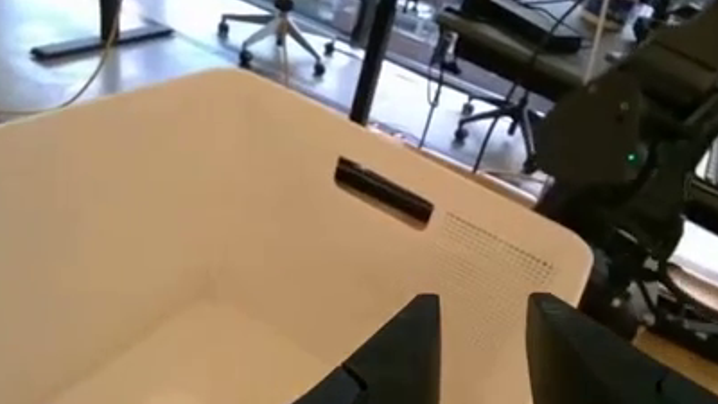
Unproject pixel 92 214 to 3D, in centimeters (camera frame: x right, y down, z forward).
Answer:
(-16.8, 0.8, 38.4)

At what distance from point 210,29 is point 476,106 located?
150.2 centimetres

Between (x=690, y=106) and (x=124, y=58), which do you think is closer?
(x=690, y=106)

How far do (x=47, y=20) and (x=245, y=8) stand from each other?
3.586ft

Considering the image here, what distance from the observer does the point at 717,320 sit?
63.7 centimetres

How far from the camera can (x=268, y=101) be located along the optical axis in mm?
428

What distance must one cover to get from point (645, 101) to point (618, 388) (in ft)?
1.23

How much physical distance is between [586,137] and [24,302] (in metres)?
0.37

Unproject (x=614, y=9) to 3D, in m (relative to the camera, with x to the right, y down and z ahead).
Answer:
(0.541, -0.407, 1.194)

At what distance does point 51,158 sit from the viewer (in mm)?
345

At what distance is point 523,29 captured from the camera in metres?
1.00

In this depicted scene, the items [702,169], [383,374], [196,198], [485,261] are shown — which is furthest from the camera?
[702,169]

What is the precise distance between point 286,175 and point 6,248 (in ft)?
0.58

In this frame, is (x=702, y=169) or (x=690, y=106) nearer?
(x=690, y=106)

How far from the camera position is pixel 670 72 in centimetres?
39.7

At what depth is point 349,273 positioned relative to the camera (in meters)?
0.43

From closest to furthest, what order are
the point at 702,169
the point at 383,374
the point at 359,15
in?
the point at 383,374 → the point at 702,169 → the point at 359,15

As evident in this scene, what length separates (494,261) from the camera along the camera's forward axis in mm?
355

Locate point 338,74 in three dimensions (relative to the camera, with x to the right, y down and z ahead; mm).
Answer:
(-103, -676, 3143)

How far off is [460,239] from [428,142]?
242.4cm

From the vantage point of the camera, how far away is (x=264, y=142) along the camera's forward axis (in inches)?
17.33

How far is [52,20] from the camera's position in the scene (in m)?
2.87

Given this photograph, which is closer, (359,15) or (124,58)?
(124,58)
